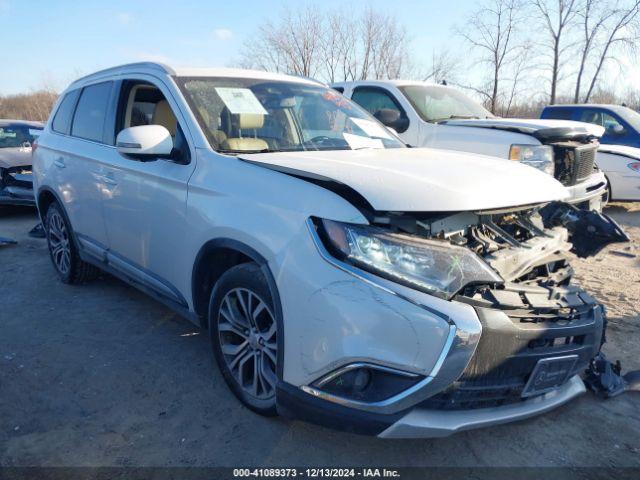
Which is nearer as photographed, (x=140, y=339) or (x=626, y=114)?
(x=140, y=339)

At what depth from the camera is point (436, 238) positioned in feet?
7.21

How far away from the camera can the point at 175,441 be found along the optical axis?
2.46m

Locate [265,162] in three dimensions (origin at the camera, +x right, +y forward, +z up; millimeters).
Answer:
(-276, 2504, 392)

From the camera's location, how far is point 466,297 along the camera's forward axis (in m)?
2.00

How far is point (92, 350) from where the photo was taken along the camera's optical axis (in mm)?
3426

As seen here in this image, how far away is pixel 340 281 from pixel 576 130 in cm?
479

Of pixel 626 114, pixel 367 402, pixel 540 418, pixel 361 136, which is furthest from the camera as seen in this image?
pixel 626 114

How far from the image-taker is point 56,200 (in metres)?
4.61

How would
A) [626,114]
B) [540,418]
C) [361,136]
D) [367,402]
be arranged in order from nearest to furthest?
[367,402] < [540,418] < [361,136] < [626,114]

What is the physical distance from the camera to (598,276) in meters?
4.98

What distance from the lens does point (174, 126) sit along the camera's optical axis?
3.62 m

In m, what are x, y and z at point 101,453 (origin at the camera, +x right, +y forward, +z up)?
(-1.05, 2.38, -1.02)

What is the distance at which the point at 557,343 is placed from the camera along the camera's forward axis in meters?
2.17

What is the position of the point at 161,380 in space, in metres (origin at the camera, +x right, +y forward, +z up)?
(-0.97, 3.04, -0.86)

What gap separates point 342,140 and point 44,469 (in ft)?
8.13

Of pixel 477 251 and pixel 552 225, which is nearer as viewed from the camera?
pixel 477 251

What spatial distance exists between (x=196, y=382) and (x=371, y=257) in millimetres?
1609

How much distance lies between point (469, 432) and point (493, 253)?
37.2 inches

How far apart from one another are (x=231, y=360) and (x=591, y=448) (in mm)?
1865

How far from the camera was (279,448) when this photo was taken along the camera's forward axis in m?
2.40

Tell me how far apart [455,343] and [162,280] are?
203 cm

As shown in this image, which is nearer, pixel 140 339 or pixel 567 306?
pixel 567 306
